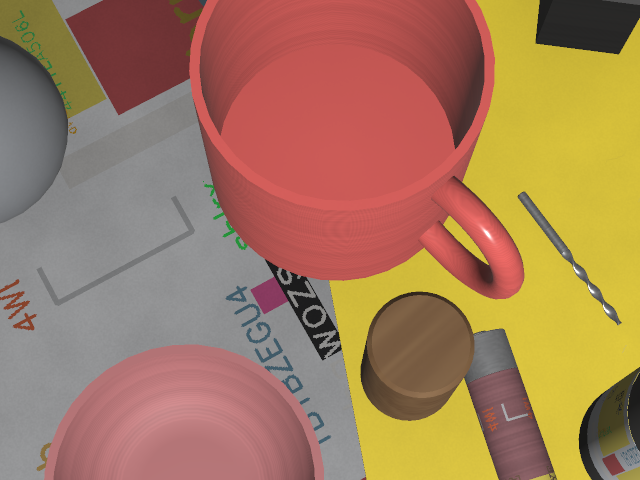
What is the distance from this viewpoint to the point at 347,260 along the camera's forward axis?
44.1 cm

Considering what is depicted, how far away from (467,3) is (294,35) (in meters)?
0.09

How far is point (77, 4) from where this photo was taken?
1.632 feet

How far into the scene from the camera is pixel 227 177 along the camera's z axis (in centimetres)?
40.7

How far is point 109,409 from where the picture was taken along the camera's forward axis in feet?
1.46

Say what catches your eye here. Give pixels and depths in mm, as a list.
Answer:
- battery (506, 411): 439 mm

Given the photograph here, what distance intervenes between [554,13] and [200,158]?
0.445 feet

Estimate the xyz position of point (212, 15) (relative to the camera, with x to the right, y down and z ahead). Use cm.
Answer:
(-3.2, -6.8, 40.1)

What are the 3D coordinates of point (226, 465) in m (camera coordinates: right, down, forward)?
(-0.032, 0.076, 0.450)

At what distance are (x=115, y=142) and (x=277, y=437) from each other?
4.87 inches

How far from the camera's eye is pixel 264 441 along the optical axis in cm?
44.9

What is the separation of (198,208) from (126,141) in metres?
0.04

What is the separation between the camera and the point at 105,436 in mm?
446

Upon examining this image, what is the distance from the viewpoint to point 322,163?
1.562ft

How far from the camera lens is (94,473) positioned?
0.44m

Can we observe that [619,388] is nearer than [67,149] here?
Yes

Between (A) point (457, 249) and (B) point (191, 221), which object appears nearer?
(A) point (457, 249)

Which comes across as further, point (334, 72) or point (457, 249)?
point (334, 72)
